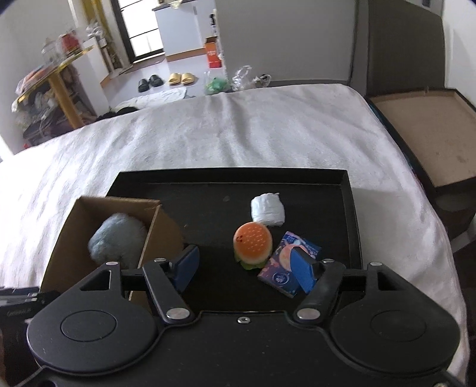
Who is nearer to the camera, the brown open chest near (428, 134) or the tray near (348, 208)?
The tray.

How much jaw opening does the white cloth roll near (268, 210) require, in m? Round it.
0.05m.

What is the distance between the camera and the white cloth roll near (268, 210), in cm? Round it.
29cm.

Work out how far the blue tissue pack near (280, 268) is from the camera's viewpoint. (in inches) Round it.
10in.

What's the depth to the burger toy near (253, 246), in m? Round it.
0.26m.

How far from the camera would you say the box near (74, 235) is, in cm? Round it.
24cm.

